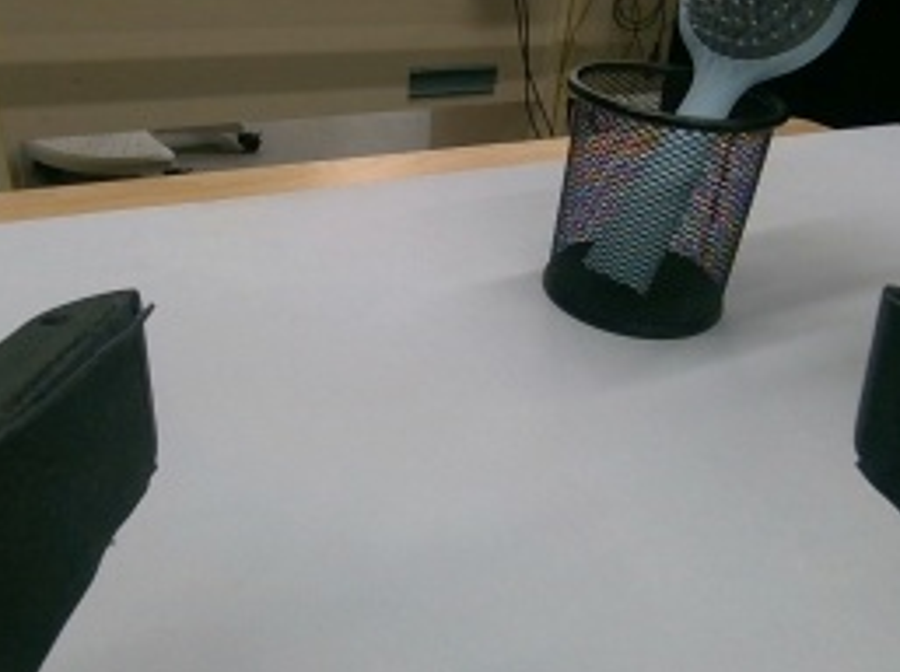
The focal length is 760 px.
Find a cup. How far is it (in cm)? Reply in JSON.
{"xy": [660, 166], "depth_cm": 29.1}
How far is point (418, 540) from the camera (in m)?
0.222
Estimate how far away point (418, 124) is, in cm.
234.7
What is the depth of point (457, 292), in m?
0.351
